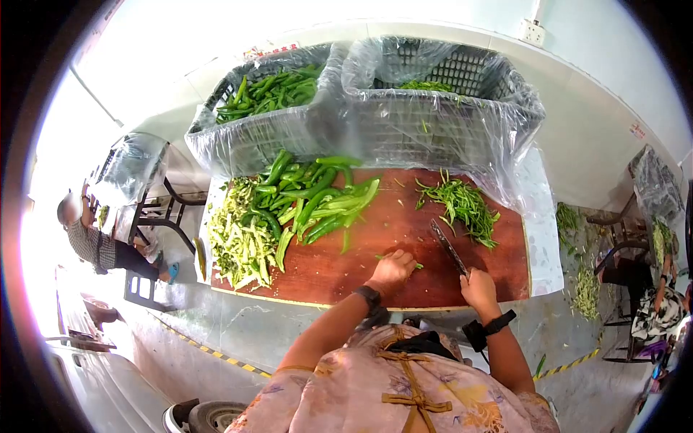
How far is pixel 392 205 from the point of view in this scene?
0.615 m

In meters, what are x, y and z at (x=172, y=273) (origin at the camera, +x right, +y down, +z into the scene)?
(-1.610, 0.365, 1.289)

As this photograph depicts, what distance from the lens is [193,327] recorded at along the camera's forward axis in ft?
3.760

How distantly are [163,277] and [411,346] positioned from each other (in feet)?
6.921

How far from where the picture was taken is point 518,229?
55.6 cm

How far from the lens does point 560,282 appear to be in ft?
1.635

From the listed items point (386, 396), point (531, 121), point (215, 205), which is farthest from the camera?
point (215, 205)

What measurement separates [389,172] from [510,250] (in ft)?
1.419

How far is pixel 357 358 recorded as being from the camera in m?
0.257

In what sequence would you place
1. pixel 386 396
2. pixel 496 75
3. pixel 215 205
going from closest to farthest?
1. pixel 386 396
2. pixel 496 75
3. pixel 215 205

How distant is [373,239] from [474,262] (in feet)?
0.927

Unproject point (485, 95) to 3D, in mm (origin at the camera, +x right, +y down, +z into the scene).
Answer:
(433, -488, 611)

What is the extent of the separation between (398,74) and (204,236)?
872 mm

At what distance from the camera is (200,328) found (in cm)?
115.3

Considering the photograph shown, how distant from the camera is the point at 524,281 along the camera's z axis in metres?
0.508

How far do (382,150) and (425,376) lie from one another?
54.9 centimetres

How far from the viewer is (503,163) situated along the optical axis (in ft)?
1.490

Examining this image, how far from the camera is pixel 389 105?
16.31 inches

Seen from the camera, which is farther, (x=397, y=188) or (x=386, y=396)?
(x=397, y=188)

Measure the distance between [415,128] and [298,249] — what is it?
44.2cm

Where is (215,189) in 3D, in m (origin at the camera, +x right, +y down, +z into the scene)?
(-0.566, -0.147, 0.684)

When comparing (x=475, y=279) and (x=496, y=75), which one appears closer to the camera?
(x=475, y=279)
